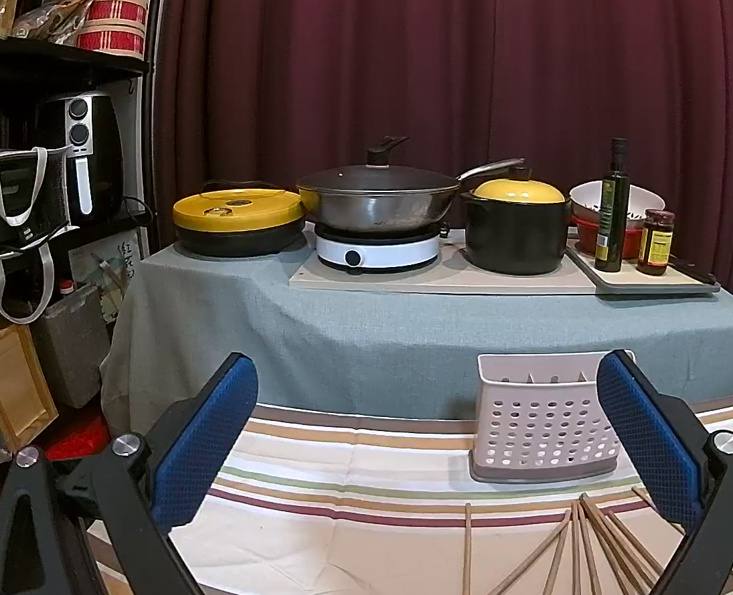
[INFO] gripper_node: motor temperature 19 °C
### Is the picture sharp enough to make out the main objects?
Yes, reasonably sharp

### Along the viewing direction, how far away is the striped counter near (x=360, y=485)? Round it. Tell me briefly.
Approximately 45 centimetres.

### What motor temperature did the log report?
The log reported a motor temperature of 19 °C.

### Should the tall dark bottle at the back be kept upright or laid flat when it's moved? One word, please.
Upright

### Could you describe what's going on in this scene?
A gripper with two blue-padded fingers reaches over a striped cloth where wooden sticks lie near a plastic holder full of holes. Behind it, a cloth-covered surface holds cookware, a bottle and a jar in front of a dark red curtain. Shelves with an appliance and bags stand on the left.

